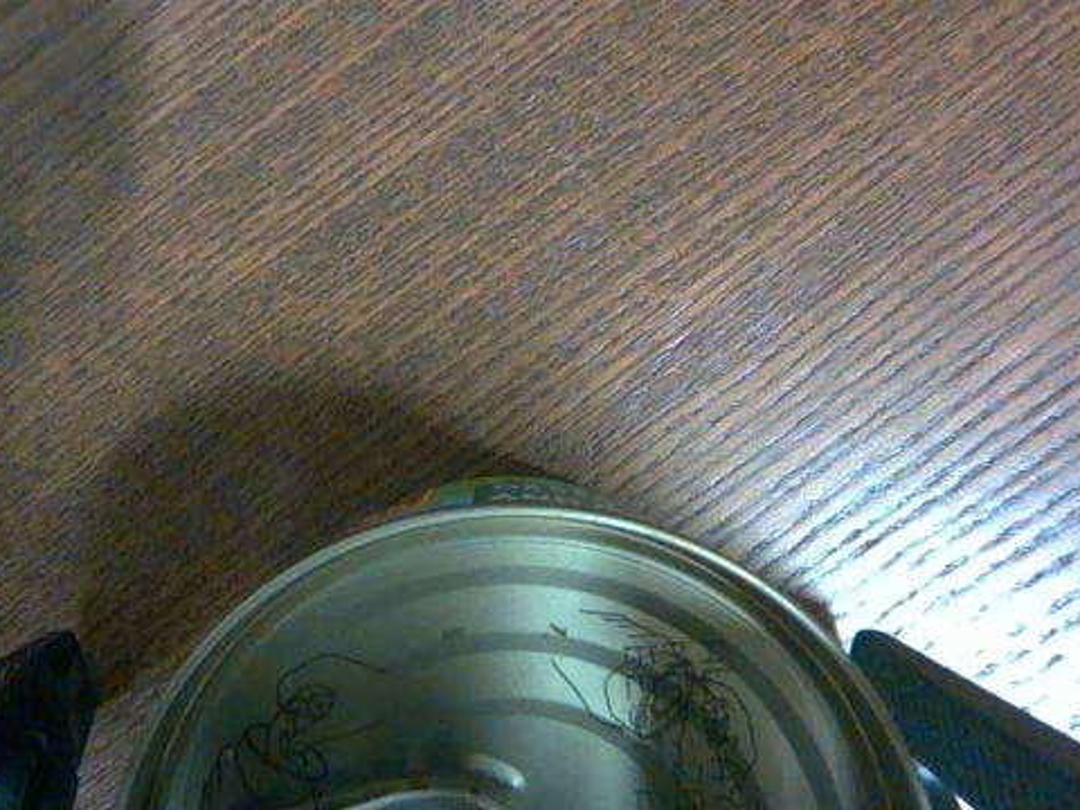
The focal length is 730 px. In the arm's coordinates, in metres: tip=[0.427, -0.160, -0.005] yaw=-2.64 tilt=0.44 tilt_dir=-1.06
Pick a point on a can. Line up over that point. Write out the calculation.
Can: at (511, 653)
Going straight down, the gripper lands at: (466, 671)
Error right in the image ≈ 0.005 m
Error up in the image ≈ 0.011 m
Image right, in the arm's axes = (cos(yaw), sin(yaw)) = (cos(-2.64), sin(-2.64)) = (-0.877, -0.481)
Image up, in the arm's axes = (-sin(yaw), cos(yaw)) = (0.481, -0.877)
Move = error right * image right + error up * image up = 0.005 * (-0.877, -0.481) + 0.011 * (0.481, -0.877) = (0.001, -0.012) m
Target = tip + move = (0.427, -0.160) + (0.001, -0.012) = (0.428, -0.172) m
Length of the move = sqrt(0.001^2 + (-0.012)^2) = 0.012 m
Lined up already (within 0.02 m)? 0.012 < 0.02, so yes
